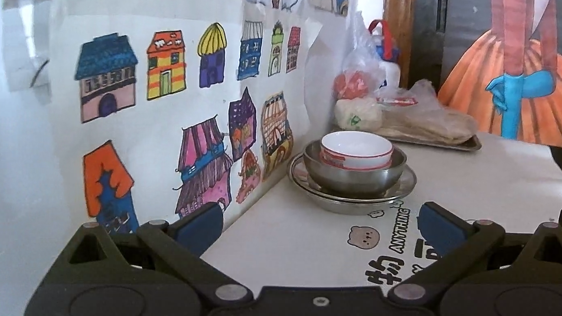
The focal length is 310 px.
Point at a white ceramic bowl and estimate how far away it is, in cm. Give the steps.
Pixel: (350, 151)
Endpoints: (321, 148), (392, 152)
Size in the image = sqrt((392 - 321)^2 + (152 - 148)^2) = 71 px
Real size ≈ 8.3 cm
Distance = focal length * real size / size in the image = 310 * 8.3 / 71 = 36.2 cm
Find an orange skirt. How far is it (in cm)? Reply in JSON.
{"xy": [553, 120], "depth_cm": 83.7}
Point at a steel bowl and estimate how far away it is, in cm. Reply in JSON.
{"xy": [343, 182], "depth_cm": 33.3}
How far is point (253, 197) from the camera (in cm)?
35.0
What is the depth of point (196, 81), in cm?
23.3
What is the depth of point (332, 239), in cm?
30.2
